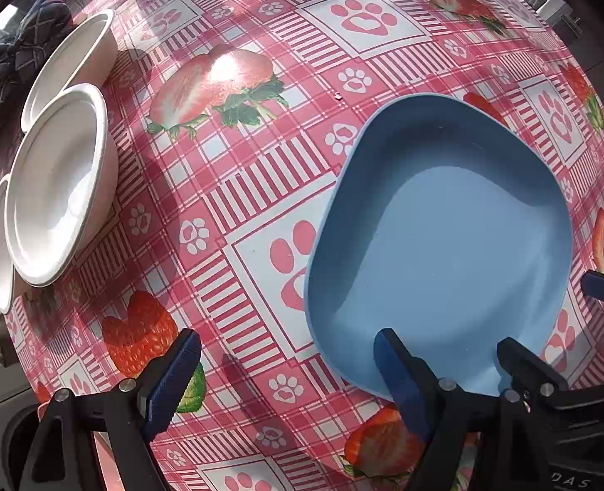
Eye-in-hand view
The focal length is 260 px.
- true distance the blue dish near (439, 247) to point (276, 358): 10 cm.
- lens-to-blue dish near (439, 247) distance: 12 cm.
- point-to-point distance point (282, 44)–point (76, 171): 18 cm.
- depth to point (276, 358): 13 cm.
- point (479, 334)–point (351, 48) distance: 19 cm.
